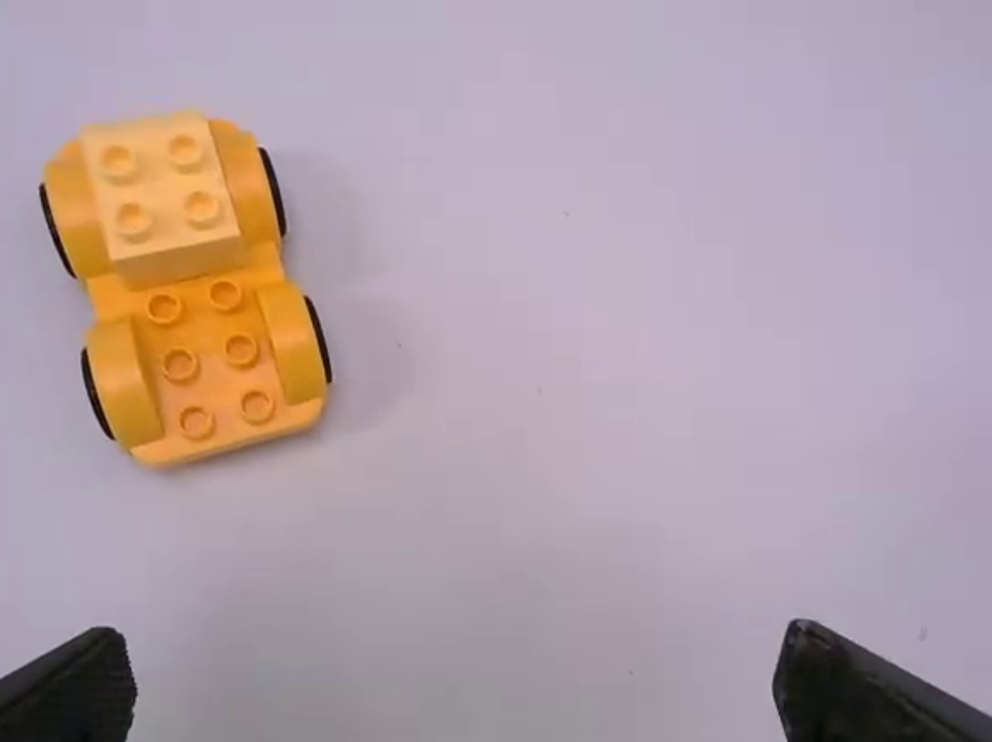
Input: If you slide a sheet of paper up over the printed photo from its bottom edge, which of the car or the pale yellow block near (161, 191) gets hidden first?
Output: The car.
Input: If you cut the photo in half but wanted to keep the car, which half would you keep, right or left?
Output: Left.
